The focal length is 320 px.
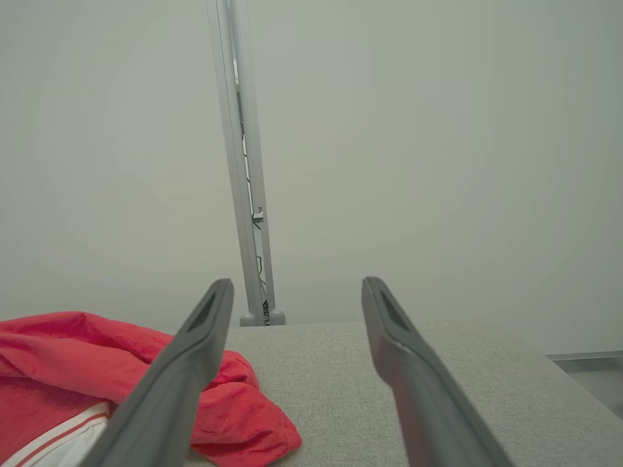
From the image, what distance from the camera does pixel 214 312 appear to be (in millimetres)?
92

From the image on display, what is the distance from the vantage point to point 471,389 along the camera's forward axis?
0.343 m

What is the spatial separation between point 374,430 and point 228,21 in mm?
692

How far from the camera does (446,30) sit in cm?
62.0

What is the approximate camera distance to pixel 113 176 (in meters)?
0.660

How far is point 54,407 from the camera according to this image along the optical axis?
238mm

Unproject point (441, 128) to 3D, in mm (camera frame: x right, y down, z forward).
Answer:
(268, -218, 672)

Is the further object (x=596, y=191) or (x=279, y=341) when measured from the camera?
(x=596, y=191)

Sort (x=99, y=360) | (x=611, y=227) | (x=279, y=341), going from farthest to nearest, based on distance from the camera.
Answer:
(x=611, y=227) → (x=279, y=341) → (x=99, y=360)

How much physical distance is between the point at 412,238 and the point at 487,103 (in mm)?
313

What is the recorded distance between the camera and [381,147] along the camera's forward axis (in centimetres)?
67.9

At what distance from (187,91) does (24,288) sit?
615 mm

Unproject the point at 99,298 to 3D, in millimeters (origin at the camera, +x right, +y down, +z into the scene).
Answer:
(-507, 155, 735)

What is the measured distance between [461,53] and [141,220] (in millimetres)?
747

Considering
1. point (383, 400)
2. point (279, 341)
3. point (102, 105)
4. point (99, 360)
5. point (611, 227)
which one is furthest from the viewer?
point (611, 227)

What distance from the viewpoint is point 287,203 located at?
2.319ft

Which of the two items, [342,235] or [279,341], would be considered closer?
[279,341]

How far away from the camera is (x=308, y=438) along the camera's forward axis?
0.281 metres

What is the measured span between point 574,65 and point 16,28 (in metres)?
1.107

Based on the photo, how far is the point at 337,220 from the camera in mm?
722

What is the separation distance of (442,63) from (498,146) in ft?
0.683

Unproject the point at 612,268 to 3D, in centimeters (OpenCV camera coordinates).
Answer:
(71.3, 8.2, 77.5)

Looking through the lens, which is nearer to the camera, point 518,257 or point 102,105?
point 102,105
